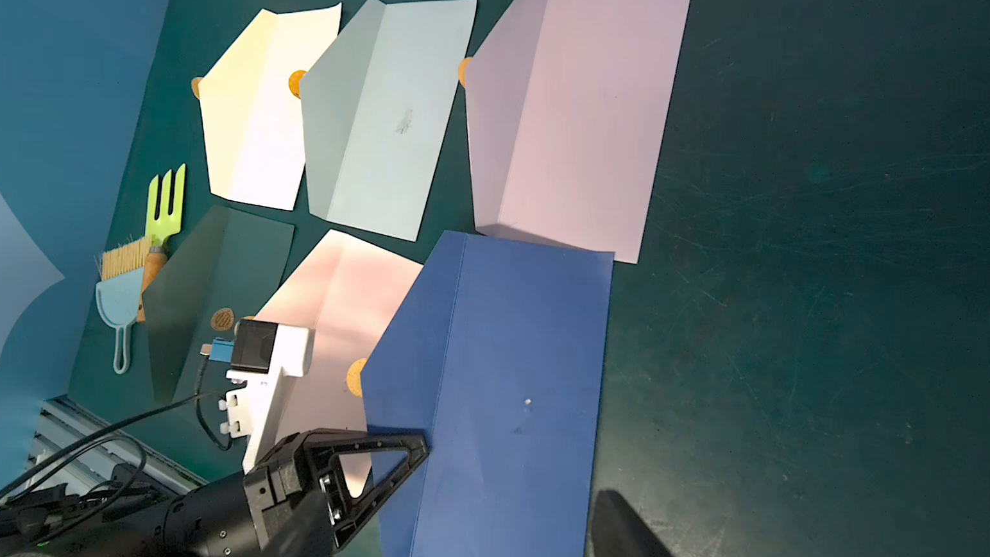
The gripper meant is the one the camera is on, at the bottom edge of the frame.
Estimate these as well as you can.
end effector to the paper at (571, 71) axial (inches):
13
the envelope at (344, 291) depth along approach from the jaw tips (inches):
12
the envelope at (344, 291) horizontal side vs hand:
left
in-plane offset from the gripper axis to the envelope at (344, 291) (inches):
left: 4; down: 4
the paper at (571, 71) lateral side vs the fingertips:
right
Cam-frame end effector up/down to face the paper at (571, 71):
up
